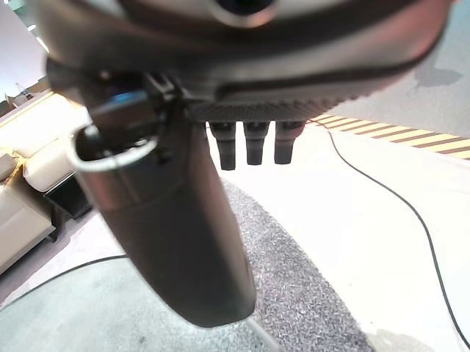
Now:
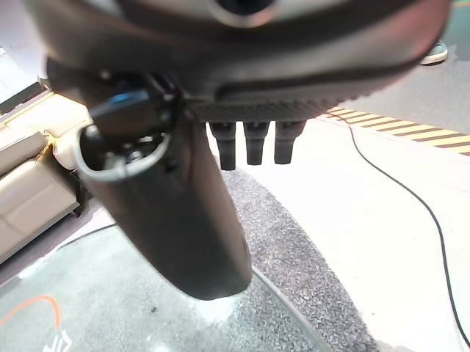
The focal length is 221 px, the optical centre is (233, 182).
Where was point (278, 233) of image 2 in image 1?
[268, 244]
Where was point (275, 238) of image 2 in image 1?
[266, 250]
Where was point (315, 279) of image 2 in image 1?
[310, 290]
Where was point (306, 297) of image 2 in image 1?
[303, 311]
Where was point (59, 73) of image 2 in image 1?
on the gripper
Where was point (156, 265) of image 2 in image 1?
on the gripper
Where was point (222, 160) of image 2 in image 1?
on the gripper
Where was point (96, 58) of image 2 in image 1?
on the gripper
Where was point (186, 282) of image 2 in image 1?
on the gripper
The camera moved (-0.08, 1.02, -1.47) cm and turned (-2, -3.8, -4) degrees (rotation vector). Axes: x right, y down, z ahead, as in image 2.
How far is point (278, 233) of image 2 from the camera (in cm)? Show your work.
In image 1: (268, 244)
Lens distortion: small
Without the rotation = (268, 244) rotated by (2, 3.8, 4) degrees = (279, 239)
Disparity in y = 239 - 233 = 6 px, too small to triangulate
Estimated depth ≈ 47.7 cm
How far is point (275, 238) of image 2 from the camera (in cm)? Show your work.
In image 1: (266, 250)
Lens distortion: small
Without the rotation = (266, 250) rotated by (2, 3.8, 4) degrees = (276, 245)
Disparity in y = 245 - 238 = 7 px, too small to triangulate
Estimated depth ≈ 47.1 cm
